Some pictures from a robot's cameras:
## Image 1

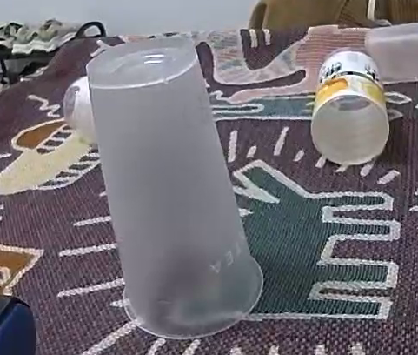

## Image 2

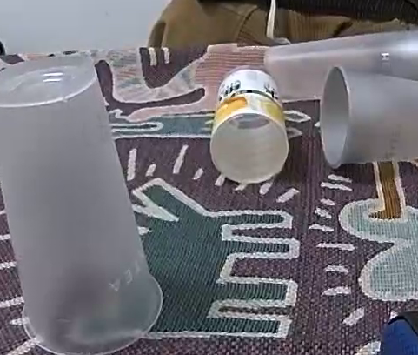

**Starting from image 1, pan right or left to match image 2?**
right

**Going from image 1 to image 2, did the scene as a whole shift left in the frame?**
yes

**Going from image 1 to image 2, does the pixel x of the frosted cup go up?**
no

